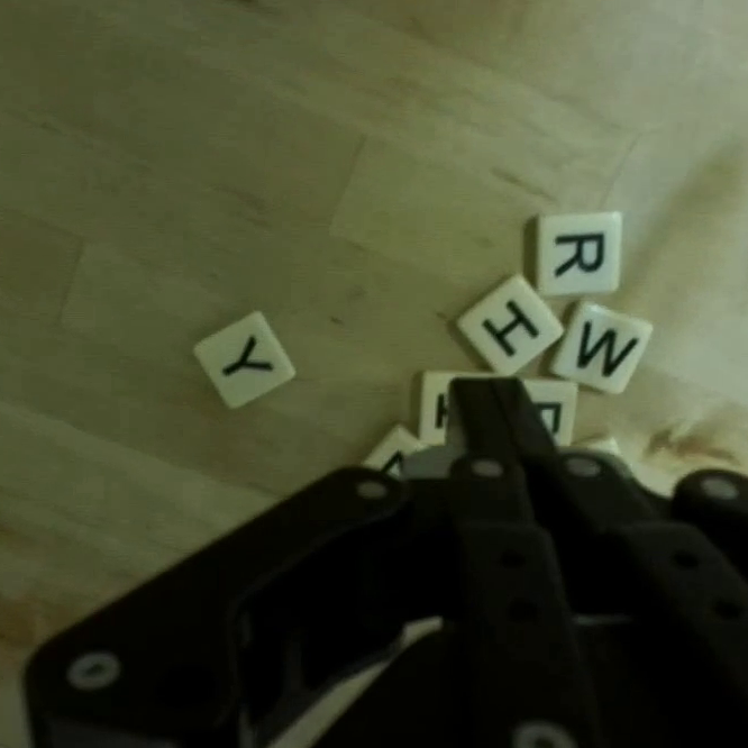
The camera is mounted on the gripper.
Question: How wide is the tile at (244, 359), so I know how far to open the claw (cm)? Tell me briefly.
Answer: Best guess: 1.9 centimetres.

